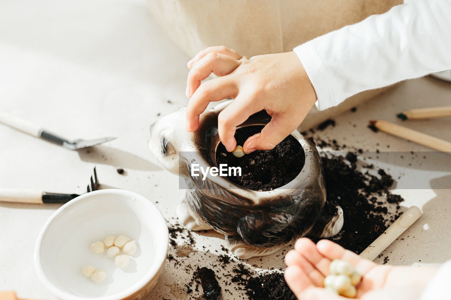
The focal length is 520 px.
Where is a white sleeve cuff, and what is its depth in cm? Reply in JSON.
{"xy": [316, 75], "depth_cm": 43.9}
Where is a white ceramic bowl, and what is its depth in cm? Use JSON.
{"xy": [92, 229], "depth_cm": 46.4}
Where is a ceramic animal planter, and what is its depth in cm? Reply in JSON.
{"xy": [235, 200], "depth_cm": 42.8}
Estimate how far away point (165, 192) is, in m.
0.558
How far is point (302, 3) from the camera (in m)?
0.506
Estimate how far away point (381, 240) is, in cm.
49.1
